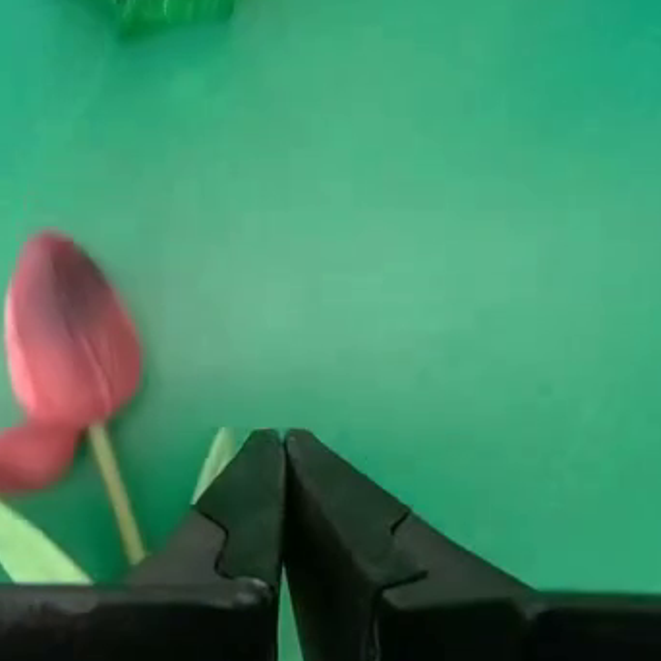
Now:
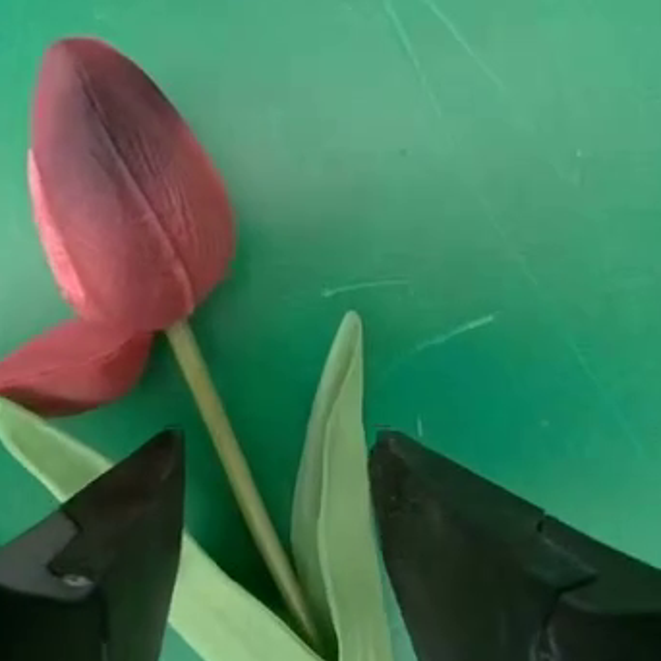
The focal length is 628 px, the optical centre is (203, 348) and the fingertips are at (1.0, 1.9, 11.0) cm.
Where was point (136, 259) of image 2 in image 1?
[70, 383]
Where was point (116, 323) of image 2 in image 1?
[57, 420]
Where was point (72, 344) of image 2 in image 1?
[21, 439]
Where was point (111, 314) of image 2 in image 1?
[54, 413]
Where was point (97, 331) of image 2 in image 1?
[41, 428]
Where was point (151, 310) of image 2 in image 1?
[82, 412]
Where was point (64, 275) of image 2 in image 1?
[22, 387]
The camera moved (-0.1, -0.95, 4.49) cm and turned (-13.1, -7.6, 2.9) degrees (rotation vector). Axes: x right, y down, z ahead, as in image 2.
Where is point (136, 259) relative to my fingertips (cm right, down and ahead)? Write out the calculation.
Same point in image 1: (70, 383)
Lens distortion: small
With the camera's turn undone = (70, 383) rotated by (13.1, 7.6, -2.9) degrees = (153, 243)
Shift in x = 153 − 136 = 17 px
Pixels from centre = 153 − 203 = -50 px
Depth = (focal length × move right − pixels from centre × move ahead) ÷ shift = (628 × (-0.1) − (-50) × 4.49) ÷ 17 = (-62.8 − (-224.5)) ÷ 17 = 161.7 ÷ 17 = 9.5 cm
Right of the camera = (x − centre x) × depth ÷ focal length = (136 − 203) × 9.5 ÷ 628 = -1.0 cm
Down from the camera = (y − centre y) × depth ÷ focal length = (259 − 348) × 9.5 ÷ 628 = -1.3 cm
Offset = (right, down, depth) − fingertips = (-1.0, -1.3, 9.5) − (1.0, 1.9, 11.0) = (-2.0, -3.2, -1.5) cm
Between the fingers? no
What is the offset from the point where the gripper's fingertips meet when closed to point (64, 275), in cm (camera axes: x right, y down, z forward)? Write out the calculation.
Same point in image 1: (22, 387)
Lens distortion: small
With the camera's turn undone = (22, 387) rotated by (13.1, 7.6, -2.9) degrees = (107, 250)
Shift in x = 107 − 64 = 43 px
Pixels from centre = 107 − 203 = -96 px
Depth = (focal length × move right − pixels from centre × move ahead) ÷ shift = (628 × (-0.1) − (-96) × 4.49) ÷ 43 = (-62.8 − (-431.04)) ÷ 43 = 368.24 ÷ 43 = 8.6 cm
Right of the camera = (x − centre x) × depth ÷ focal length = (64 − 203) × 8.6 ÷ 628 = -1.9 cm
Down from the camera = (y − centre y) × depth ÷ focal length = (275 − 348) × 8.6 ÷ 628 = -1.0 cm
Offset = (right, down, depth) − fingertips = (-1.9, -1.0, 8.6) − (1.0, 1.9, 11.0) = (-2.9, -2.9, -2.4) cm
Between the fingers? no
